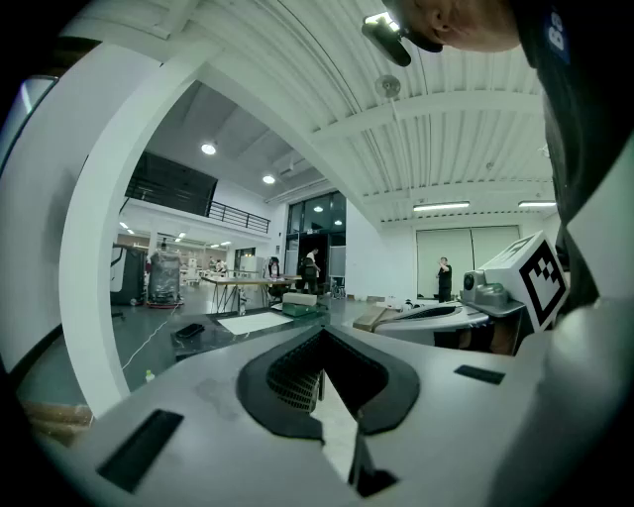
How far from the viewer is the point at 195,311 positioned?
6.934 ft

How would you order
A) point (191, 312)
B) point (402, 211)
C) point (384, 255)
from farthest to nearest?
1. point (384, 255)
2. point (402, 211)
3. point (191, 312)

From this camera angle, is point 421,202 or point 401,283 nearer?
point 421,202

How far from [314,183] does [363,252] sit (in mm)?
3438

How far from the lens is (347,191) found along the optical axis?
2624 mm

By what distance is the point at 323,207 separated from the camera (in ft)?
20.69

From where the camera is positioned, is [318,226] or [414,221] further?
[318,226]

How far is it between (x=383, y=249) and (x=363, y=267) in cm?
93.4

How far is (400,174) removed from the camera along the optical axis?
7.548 ft

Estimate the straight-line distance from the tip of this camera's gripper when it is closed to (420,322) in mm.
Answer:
84

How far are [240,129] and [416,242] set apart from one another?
6.64m

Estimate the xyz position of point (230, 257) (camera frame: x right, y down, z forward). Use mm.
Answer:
(-3917, 248, 6039)

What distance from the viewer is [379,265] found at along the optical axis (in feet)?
15.37

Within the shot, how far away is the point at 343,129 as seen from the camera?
141.8cm

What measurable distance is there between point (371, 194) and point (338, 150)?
1.53m

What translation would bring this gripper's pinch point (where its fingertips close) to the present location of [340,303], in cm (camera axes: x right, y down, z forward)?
(62.9, 149.7, 425.3)

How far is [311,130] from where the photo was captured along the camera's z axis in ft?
5.08

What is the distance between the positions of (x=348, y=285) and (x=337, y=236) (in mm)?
2012

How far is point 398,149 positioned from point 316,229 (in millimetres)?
4760

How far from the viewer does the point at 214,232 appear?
17.239 ft

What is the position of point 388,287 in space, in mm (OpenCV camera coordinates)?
(2218, 1129, 4457)

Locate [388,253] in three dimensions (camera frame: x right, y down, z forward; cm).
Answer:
(226.8, 2.2, 462.1)

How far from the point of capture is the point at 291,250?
262.54 inches

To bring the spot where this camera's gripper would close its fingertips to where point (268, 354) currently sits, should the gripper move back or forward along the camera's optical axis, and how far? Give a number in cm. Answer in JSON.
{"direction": "back", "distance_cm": 4.5}

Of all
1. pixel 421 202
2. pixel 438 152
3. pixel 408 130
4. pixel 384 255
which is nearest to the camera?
pixel 408 130

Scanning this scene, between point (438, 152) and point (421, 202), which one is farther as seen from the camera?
point (421, 202)

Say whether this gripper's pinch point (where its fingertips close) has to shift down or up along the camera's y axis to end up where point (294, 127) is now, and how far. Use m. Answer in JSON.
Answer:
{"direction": "up", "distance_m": 1.413}
